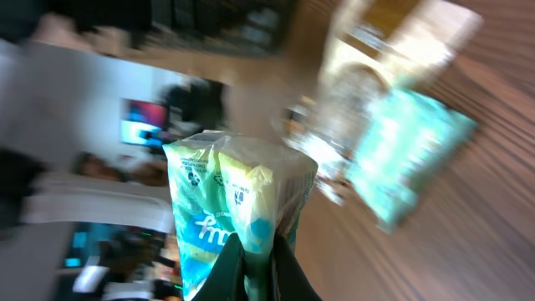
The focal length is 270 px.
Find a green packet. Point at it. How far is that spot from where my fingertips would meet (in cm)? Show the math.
Where the fingertips would meet: pixel (264, 248), depth: about 9.5 cm
Green packet: pixel (416, 132), depth: about 20.8 cm
Ahead = object depth - fingertip depth = 20.8 - 9.5 = 11.3 cm
Right of the fingertips: about 11.8 cm
Down from the fingertips: about -4.8 cm
Total distance = sqrt(ahead^2 + right^2 + down^2) = sqrt(11.3^2 + 11.8^2 + (-4.8)^2) = 17.0 cm
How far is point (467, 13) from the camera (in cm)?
21.1
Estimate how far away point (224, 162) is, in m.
0.093
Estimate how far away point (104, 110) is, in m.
3.481
